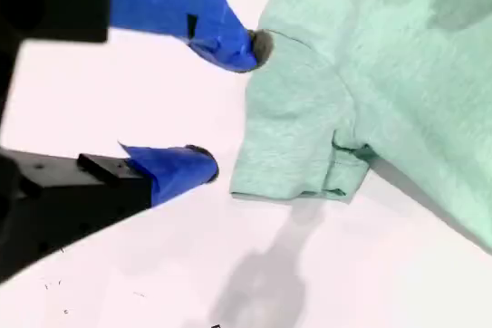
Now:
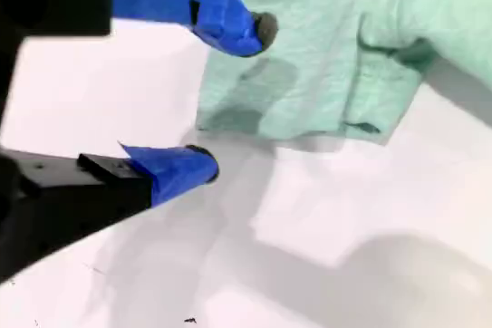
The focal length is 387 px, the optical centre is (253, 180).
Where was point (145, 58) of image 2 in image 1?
[184, 130]
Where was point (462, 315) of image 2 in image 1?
[391, 290]
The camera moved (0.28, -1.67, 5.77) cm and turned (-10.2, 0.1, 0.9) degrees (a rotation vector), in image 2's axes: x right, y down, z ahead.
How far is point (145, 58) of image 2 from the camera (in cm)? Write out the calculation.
Same point in image 1: (184, 130)
Lens distortion: too large to triangulate
Depth by eye ≈ 16.6 cm
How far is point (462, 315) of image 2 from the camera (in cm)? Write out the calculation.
Same point in image 1: (391, 290)
Lens distortion: too large to triangulate
Depth by eye ≈ 9.0 cm
